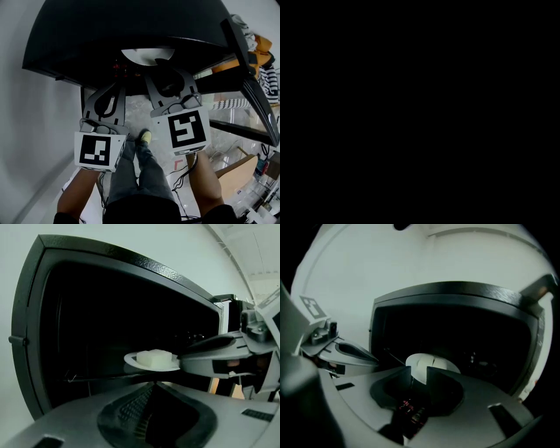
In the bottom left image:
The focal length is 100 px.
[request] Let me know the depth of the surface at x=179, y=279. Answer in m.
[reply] Approx. 0.130 m
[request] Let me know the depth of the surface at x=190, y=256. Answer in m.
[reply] Approx. 0.797 m
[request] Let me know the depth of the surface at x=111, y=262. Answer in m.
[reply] Approx. 0.093 m
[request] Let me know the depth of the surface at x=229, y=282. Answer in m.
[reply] Approx. 1.227 m
